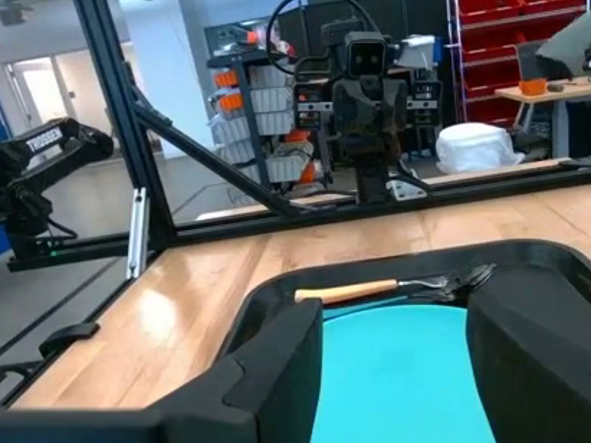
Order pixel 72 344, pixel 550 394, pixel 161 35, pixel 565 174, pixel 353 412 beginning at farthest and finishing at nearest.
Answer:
pixel 161 35, pixel 565 174, pixel 72 344, pixel 353 412, pixel 550 394

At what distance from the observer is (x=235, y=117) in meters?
2.90

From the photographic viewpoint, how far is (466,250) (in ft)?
1.68

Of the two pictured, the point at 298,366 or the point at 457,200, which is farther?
the point at 457,200

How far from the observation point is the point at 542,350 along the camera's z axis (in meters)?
0.07

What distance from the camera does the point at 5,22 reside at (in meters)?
4.67

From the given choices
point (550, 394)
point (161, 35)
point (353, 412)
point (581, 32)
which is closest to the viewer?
point (550, 394)

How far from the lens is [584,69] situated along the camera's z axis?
2.53 meters

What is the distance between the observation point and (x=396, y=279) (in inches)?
20.07

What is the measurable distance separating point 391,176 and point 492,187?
16.0 centimetres

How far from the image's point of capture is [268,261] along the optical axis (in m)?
0.65

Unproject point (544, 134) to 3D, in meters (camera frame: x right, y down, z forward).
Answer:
(1.625, -0.570, 2.875)

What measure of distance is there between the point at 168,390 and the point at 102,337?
0.17 m

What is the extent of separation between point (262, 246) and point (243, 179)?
0.11 metres

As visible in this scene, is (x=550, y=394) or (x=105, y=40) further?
(x=105, y=40)

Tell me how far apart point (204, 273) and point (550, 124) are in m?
2.79

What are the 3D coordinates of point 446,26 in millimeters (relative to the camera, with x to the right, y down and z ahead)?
(1440, -1851, 4316)

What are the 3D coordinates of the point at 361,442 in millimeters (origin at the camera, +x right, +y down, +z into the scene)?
(43, 143, 292)

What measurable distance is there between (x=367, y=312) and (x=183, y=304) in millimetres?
245

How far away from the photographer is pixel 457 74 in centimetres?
441.2

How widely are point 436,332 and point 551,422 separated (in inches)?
13.24

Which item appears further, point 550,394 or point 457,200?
point 457,200

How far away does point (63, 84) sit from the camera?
4609mm
